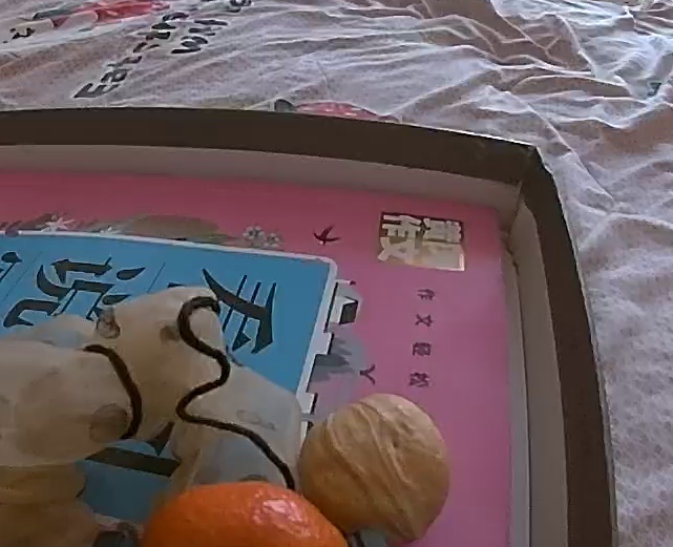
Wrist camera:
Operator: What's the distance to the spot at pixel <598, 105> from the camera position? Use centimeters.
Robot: 37.7
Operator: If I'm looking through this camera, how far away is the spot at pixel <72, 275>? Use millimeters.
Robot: 217
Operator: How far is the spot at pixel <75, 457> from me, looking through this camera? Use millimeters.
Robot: 114
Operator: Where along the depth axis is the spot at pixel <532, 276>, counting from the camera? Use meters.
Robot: 0.215
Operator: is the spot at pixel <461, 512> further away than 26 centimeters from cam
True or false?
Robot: False.
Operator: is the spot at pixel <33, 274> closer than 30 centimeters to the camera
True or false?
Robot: True.
